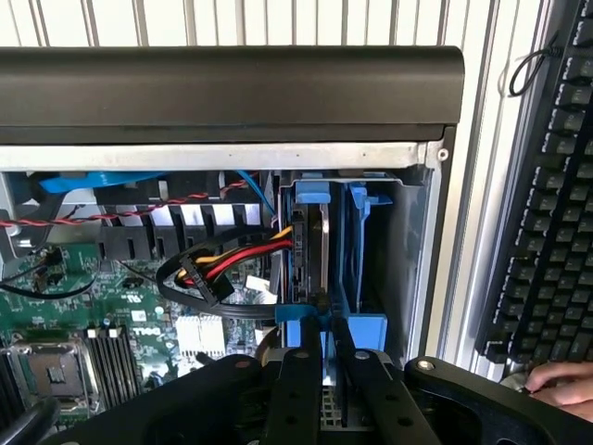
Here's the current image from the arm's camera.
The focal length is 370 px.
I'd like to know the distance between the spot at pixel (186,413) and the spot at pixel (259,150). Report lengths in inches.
Close to 4.1 inches.
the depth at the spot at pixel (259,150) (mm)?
154 millimetres from the camera.
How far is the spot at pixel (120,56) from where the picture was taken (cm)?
That's 14.5 centimetres.
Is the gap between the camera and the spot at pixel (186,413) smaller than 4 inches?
yes
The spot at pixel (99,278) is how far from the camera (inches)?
Looks like 13.5 inches.
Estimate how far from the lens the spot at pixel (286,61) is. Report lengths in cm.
I'd estimate 14.4 centimetres.
